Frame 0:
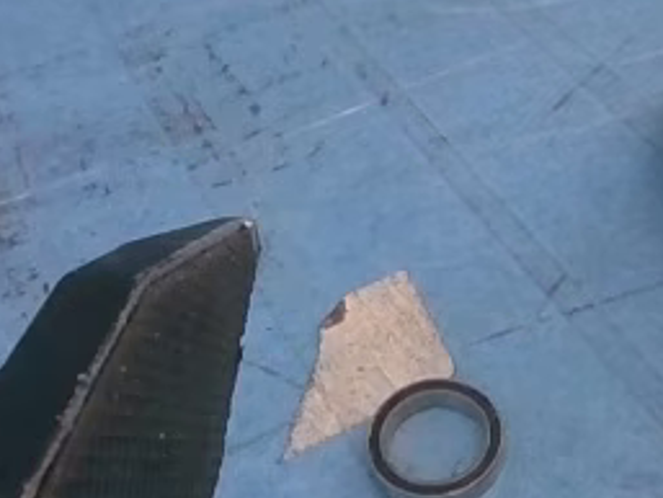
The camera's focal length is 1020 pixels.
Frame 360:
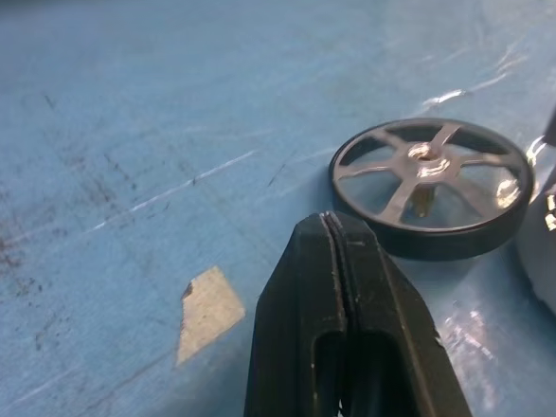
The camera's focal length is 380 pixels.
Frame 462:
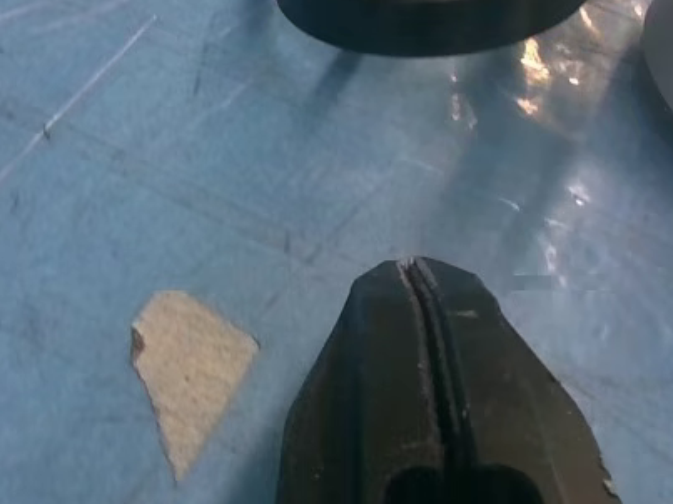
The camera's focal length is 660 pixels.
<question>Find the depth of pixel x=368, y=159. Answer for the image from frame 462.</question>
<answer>Close to 156 millimeters.</answer>
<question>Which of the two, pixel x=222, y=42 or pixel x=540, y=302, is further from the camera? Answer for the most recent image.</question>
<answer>Probably pixel x=222, y=42.</answer>
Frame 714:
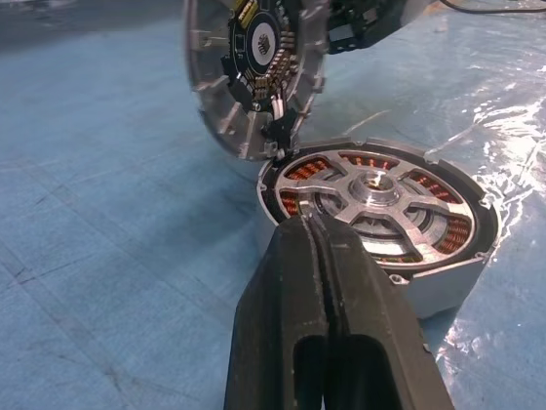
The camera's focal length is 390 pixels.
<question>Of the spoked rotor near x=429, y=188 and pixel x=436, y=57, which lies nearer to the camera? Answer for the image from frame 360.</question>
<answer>It looks like the spoked rotor near x=429, y=188 is nearer.</answer>
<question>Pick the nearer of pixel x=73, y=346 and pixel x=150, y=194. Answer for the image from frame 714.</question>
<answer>Closer: pixel x=73, y=346</answer>
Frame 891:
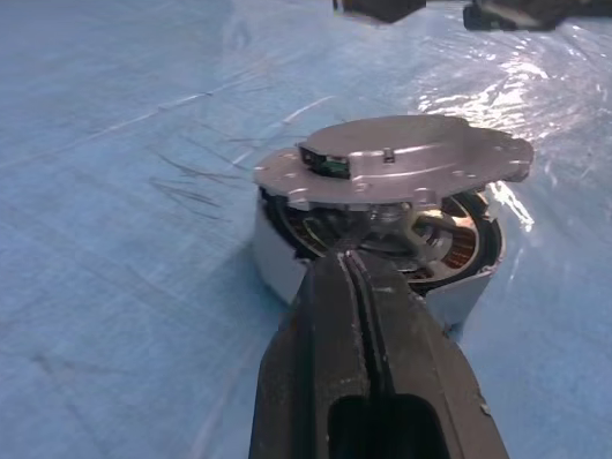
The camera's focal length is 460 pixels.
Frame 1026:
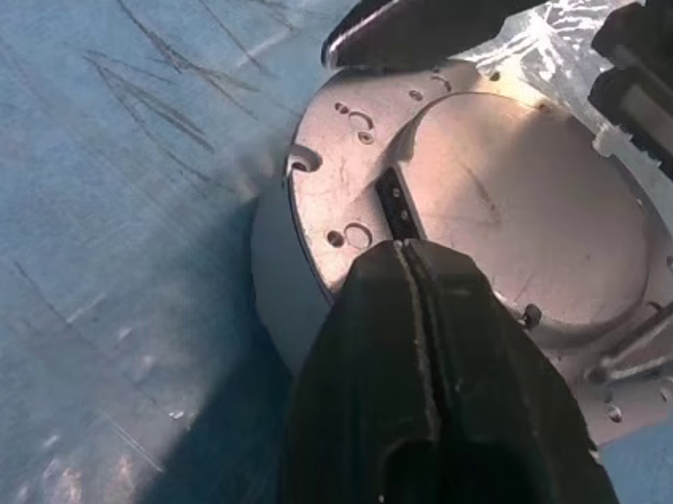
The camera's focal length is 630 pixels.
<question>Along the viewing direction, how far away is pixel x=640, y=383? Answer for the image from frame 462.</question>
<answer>It's about 132 millimeters away.</answer>
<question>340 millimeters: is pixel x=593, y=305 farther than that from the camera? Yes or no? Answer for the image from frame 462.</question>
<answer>No</answer>
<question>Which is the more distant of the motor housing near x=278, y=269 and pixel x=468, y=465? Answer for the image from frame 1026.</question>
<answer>The motor housing near x=278, y=269 is further.</answer>
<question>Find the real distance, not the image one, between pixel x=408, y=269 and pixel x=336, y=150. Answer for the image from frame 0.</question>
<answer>Around 38 millimeters, point to point.</answer>
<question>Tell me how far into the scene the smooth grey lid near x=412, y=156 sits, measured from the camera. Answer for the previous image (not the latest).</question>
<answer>Roughly 149 millimeters.</answer>
